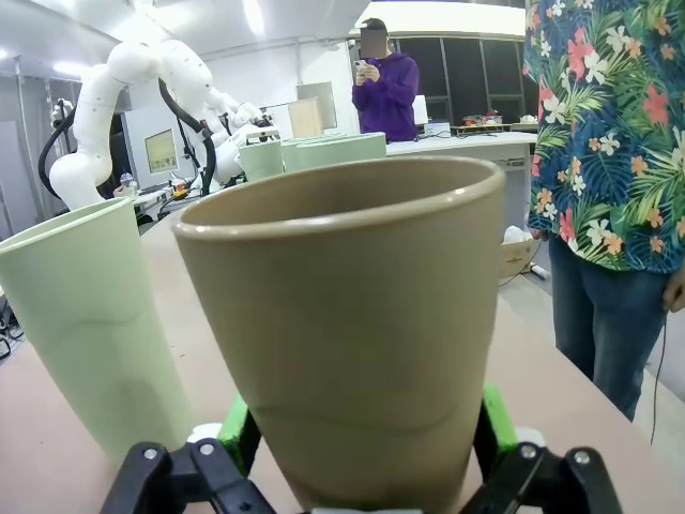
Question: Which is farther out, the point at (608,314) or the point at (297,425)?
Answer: point at (608,314)

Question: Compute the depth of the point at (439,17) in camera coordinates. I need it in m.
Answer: 5.104

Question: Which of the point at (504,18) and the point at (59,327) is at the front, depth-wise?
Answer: point at (59,327)

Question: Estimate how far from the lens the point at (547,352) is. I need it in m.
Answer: 0.259

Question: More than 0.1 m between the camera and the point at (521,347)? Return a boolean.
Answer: true

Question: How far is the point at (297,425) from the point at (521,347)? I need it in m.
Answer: 0.242

